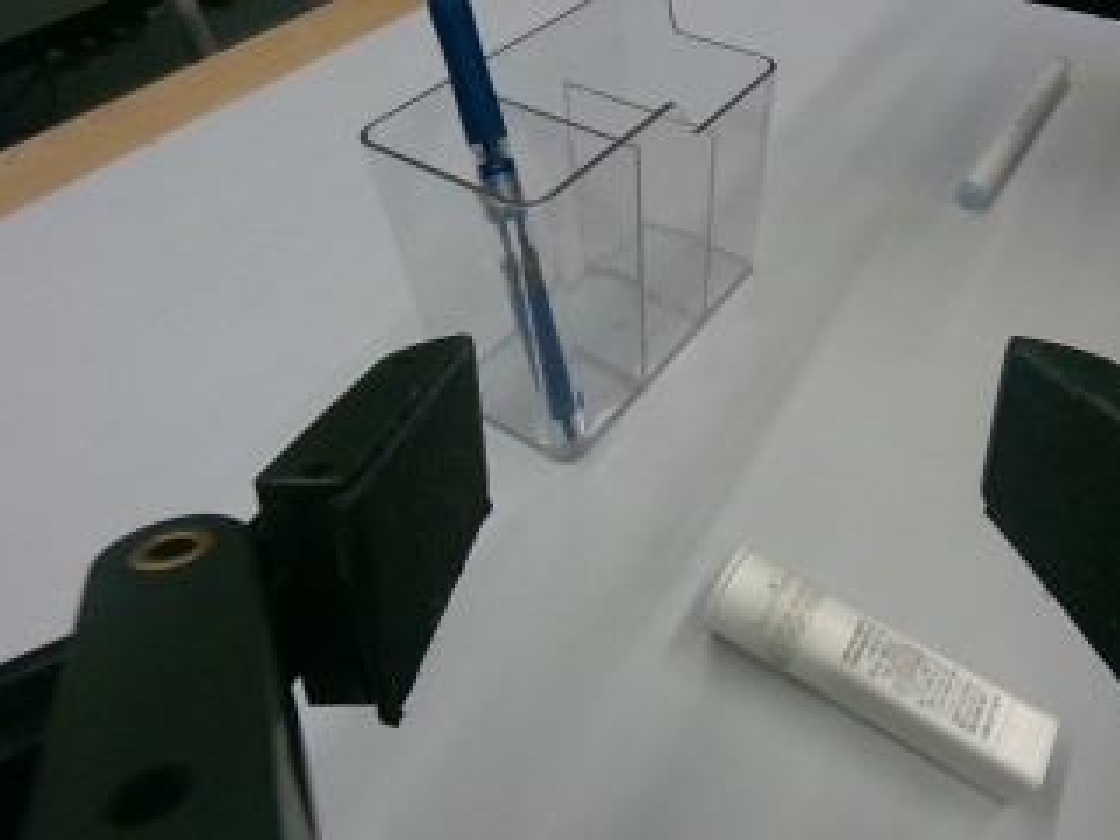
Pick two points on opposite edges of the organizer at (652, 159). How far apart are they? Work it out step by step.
Actual size ≈ 13.2 cm
Endpoints: (421, 320), (765, 125)
Size in the image = sqrt((765 - 421)^2 + (320 - 125)^2) = 395 px
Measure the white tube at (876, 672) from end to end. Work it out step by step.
Actual size ≈ 8.8 cm
Endpoints: (717, 582), (1045, 769)
Size in the image = sqrt((1045 - 717)^2 + (769 - 582)^2) = 378 px
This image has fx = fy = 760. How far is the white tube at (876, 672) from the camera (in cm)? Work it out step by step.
Distance = focal length * actual size / size in the image = 760 * 8.8 / 378 = 17.7 cm
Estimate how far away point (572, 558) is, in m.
0.232
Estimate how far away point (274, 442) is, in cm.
26.1
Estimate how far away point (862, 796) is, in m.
0.189
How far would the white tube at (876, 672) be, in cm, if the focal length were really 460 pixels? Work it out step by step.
Distance = focal length * actual size / size in the image = 460 * 8.8 / 378 = 10.7 cm
